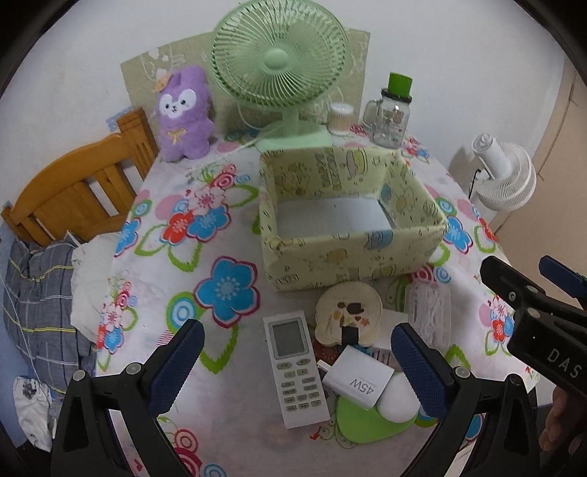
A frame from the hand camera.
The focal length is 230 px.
The white earbud case at pixel x=397, y=399 vs the round cream case at pixel x=348, y=315, which is nearer the lens?
Answer:
white earbud case
Please give distance of the round cream case at pixel x=348, y=315 from the purple plush at pixel x=183, y=114. In inches, please. Just the number.
Answer:
18.8
what depth is the green desk fan at pixel x=280, y=74 at
In inches, please. Just the number.
Answer:
9.8
What distance separates the cotton swab jar at pixel x=341, y=117 from the camera? In inches, please. Just the number.
Answer:
17.7
Where along the depth axis is the white remote control at pixel x=295, y=366, counting from the camera? In inches, please. Just the number.
Answer:
8.0
